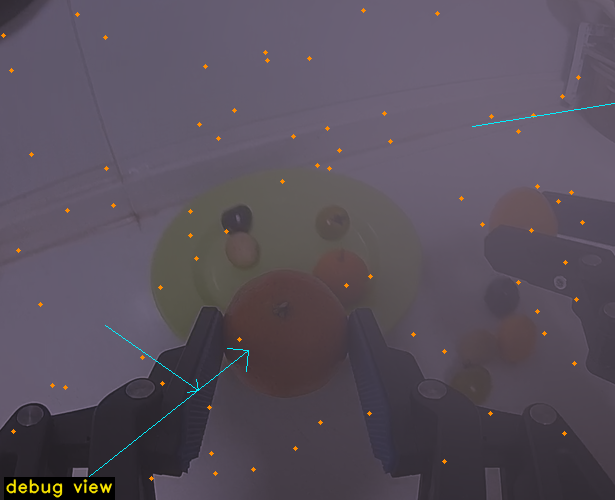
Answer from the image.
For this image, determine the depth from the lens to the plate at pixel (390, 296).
The camera is 10.6 inches from the plate at pixel (390, 296).

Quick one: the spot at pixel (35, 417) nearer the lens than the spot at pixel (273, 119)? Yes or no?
Yes.

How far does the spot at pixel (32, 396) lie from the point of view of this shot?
That's 8.8 inches.

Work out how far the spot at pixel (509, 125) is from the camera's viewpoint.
It's roughly 19.1 inches from the lens.

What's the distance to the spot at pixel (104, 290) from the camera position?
Its depth is about 11.8 inches.

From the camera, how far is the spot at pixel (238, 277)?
Close to 11.9 inches.

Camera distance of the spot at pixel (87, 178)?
Somewhere near 13.0 inches.

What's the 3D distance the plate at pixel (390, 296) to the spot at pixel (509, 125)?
Approximately 15.1 inches.

